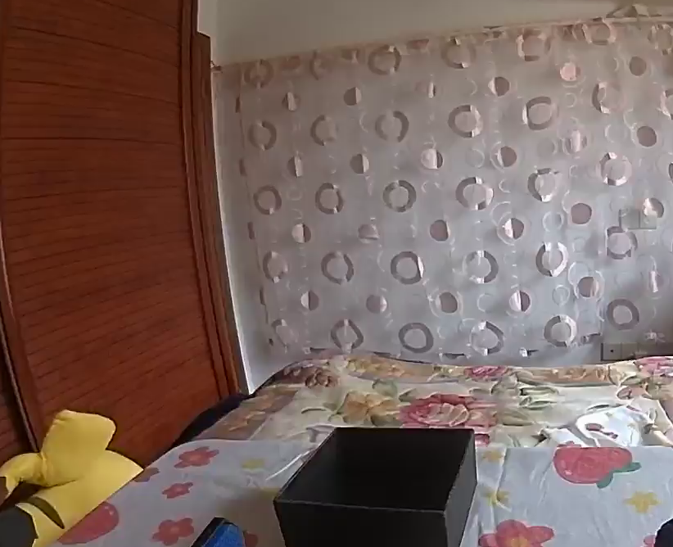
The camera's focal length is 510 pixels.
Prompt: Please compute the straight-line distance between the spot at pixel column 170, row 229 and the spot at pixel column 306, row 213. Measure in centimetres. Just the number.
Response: 108

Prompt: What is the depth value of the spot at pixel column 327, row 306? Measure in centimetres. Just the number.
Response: 241

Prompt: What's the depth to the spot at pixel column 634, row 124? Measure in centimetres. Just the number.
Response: 182

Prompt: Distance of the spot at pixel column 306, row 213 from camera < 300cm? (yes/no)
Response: Yes.

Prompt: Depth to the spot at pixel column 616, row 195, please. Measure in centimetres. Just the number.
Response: 189

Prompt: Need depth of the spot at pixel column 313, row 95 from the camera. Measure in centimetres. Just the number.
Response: 231

